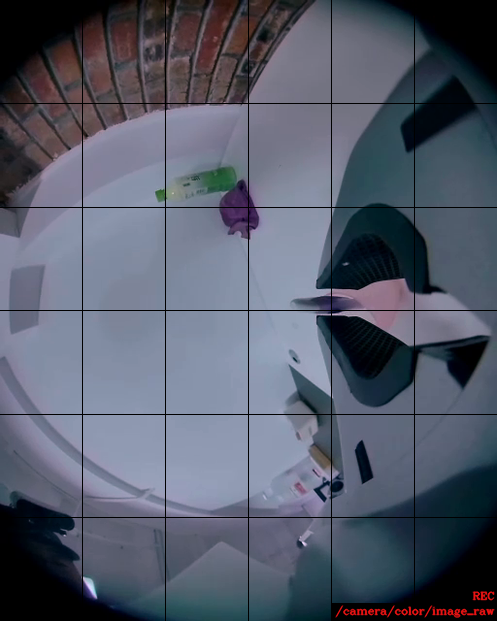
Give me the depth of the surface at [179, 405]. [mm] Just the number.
484
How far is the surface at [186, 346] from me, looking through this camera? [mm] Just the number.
469
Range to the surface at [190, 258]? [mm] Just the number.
433
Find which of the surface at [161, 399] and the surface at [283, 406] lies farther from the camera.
surface at [283, 406]
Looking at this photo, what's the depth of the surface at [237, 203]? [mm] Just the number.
337
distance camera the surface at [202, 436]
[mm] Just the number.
538
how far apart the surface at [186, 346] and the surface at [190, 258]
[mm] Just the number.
293
